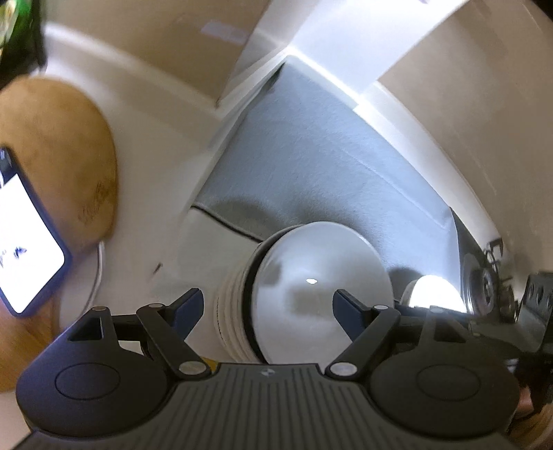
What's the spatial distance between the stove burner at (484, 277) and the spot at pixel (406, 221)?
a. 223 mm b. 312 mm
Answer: b.
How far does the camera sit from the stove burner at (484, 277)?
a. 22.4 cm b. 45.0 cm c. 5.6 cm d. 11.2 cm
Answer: b.
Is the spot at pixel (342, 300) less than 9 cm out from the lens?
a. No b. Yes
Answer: a.
